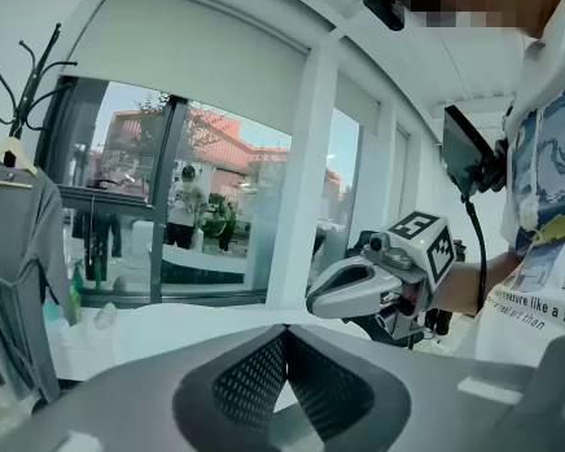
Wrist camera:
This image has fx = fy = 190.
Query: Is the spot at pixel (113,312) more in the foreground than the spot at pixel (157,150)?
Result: Yes
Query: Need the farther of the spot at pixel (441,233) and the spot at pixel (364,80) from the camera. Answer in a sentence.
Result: Looking at the spot at pixel (441,233) and the spot at pixel (364,80), the one further back is the spot at pixel (364,80).
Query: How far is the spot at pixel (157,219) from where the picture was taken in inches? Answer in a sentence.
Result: Looking through the camera, the spot at pixel (157,219) is about 39.7 inches away.
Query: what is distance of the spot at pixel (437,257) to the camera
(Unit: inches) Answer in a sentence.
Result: Measured from the camera, the spot at pixel (437,257) is 7.5 inches away.
